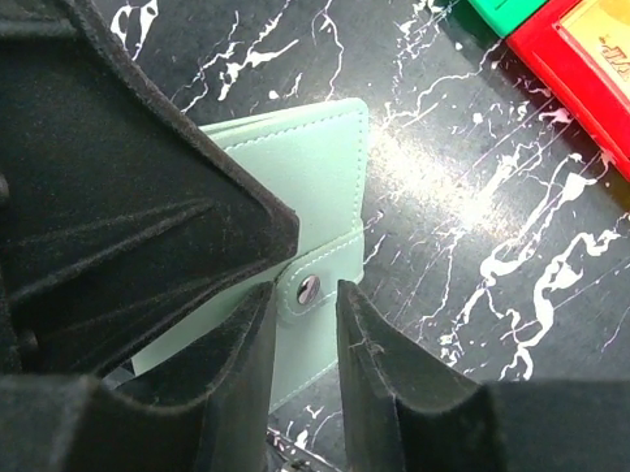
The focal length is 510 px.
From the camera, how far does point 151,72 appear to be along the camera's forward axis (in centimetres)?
33.5

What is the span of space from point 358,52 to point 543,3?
11.2cm

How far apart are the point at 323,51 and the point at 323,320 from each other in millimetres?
226

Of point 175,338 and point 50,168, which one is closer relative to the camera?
point 50,168

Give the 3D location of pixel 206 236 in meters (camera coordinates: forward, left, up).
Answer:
(0.116, 0.025, 0.000)

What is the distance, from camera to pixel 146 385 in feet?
0.248

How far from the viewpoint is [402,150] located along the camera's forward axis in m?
0.340

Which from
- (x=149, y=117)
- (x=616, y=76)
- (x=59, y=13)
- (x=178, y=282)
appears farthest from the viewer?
(x=616, y=76)

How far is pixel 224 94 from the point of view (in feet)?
1.103

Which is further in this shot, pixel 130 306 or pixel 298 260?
pixel 298 260

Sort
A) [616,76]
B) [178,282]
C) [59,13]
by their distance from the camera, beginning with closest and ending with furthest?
[59,13] → [178,282] → [616,76]

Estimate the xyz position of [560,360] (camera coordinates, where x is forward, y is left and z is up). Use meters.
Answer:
(0.354, -0.170, -0.087)

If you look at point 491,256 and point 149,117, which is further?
point 491,256

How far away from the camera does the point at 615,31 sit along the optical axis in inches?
12.54

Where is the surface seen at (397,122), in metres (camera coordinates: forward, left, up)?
(0.338, -0.055, 0.075)

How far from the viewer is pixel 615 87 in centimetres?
29.2

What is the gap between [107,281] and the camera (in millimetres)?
102

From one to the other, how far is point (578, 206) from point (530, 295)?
0.069m

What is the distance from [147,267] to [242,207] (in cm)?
2.6

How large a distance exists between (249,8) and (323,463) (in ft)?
1.037

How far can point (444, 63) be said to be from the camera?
13.17 inches

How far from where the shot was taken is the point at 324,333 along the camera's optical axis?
6.53 inches

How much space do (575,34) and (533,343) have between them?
0.206 m
